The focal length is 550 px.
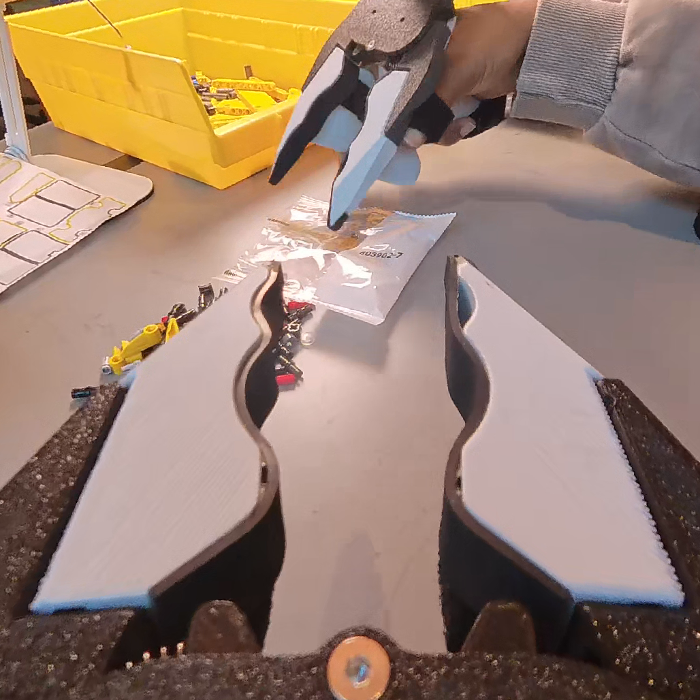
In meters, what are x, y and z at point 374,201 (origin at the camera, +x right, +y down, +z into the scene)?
(0.021, -0.117, 0.417)

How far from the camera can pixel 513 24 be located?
331 millimetres

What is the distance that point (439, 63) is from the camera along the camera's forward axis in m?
0.312

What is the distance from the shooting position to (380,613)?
0.645 feet

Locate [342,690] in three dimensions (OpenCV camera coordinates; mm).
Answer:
(0, 32, 53)

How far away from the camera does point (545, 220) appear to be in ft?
1.247

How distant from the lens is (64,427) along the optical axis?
0.087 m

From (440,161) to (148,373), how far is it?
41.6 cm

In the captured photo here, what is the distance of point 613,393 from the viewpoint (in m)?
0.090

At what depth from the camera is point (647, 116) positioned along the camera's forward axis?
0.324 metres

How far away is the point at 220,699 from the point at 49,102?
2.065 feet

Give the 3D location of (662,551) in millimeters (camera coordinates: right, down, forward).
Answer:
(39, 24, 67)

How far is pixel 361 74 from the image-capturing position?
1.204 ft

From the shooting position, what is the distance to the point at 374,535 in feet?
0.715
